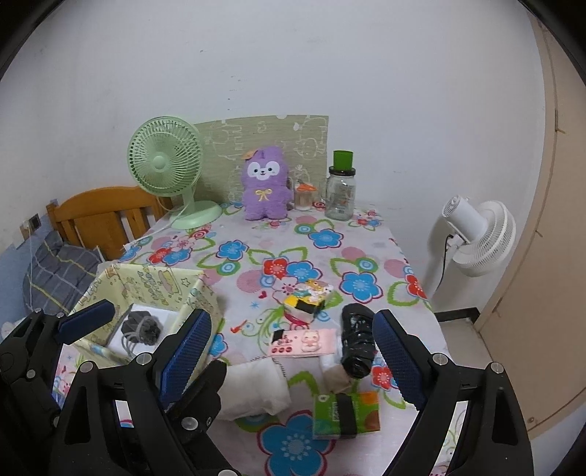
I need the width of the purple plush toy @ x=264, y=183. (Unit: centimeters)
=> Close to 12.6 centimeters.
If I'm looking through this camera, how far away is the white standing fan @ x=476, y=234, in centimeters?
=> Close to 55.1 centimeters.
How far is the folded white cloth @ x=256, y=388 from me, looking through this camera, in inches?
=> The folded white cloth @ x=256, y=388 sits about 8.7 inches away.
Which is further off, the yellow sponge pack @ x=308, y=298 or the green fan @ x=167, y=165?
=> I think the green fan.
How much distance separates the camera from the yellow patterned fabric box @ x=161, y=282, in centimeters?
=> That's 30.0 centimeters.
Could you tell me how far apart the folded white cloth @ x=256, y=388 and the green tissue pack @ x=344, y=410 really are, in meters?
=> Around 0.101 meters.
